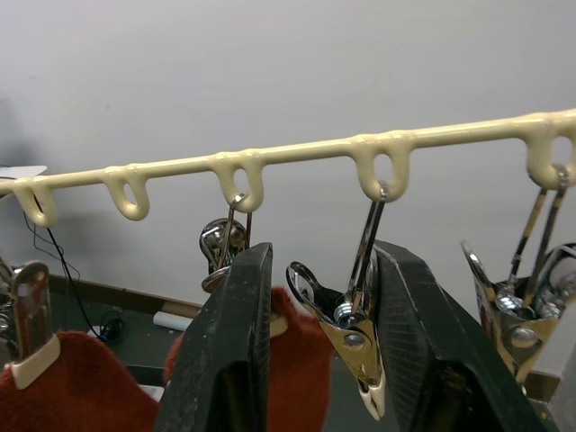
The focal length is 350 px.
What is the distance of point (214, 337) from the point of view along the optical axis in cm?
6.3

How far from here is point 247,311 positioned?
0.07 m

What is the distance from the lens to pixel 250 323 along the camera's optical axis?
0.215 feet

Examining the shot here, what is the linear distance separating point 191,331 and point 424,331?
44mm

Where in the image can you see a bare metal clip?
(360,346)

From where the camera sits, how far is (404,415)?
0.234 ft

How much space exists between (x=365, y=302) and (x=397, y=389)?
0.04 m

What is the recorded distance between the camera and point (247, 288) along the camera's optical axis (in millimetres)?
74

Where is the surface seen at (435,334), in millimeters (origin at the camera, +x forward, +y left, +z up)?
(63, -26, -22)

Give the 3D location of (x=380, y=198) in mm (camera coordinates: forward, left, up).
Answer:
(108, -28, 4)

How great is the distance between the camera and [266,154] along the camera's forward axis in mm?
112

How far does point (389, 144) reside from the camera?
9.9 cm

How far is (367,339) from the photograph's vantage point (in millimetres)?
110
